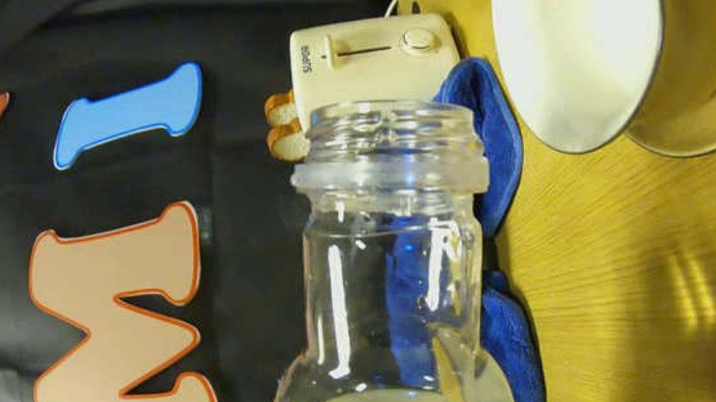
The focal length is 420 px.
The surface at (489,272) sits three hundred twenty millimetres from the camera.
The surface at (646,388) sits one hundred forty-one millimetres from the camera.
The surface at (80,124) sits six hundred fifteen millimetres from the camera.
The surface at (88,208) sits five hundred thirty-six millimetres from the camera.
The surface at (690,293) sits one hundred twenty millimetres from the camera.
